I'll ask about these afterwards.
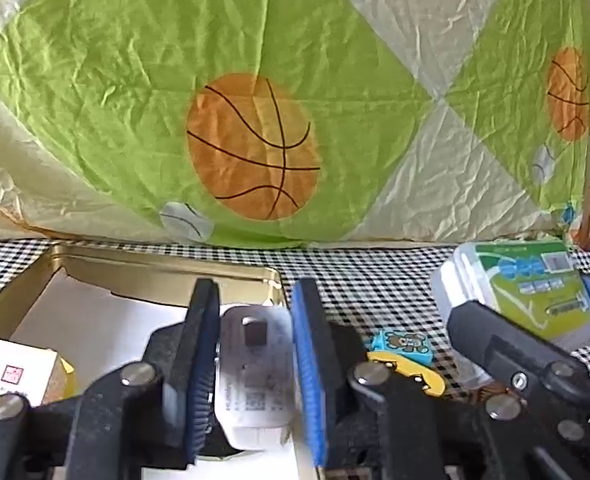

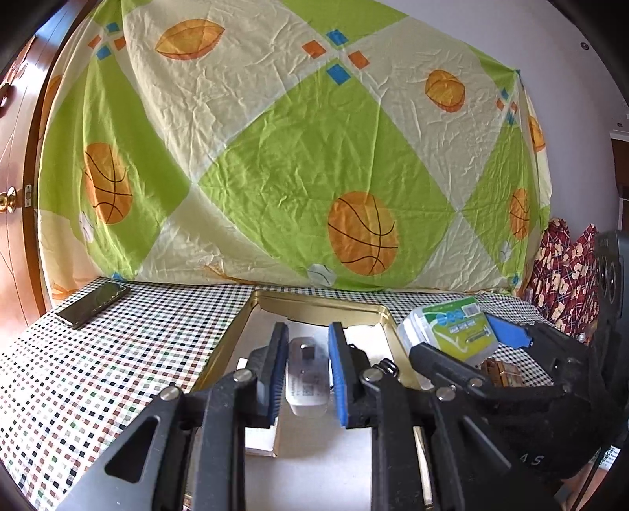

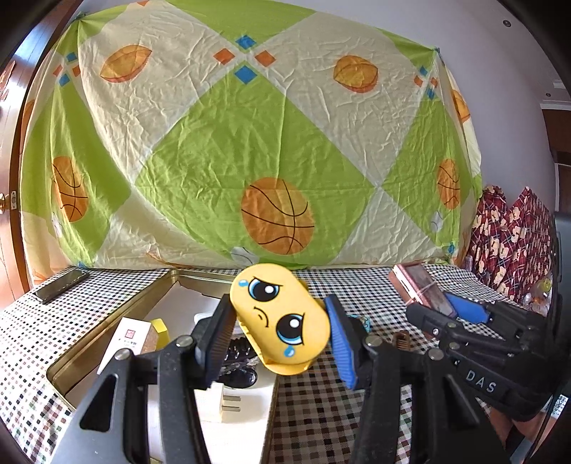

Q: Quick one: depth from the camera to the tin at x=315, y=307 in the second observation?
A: The depth is 344 mm.
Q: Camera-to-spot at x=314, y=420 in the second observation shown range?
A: 185 mm or so.
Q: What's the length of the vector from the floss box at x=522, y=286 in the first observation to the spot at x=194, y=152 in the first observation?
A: Close to 359 mm.
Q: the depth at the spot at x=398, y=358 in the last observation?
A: Roughly 62 mm.
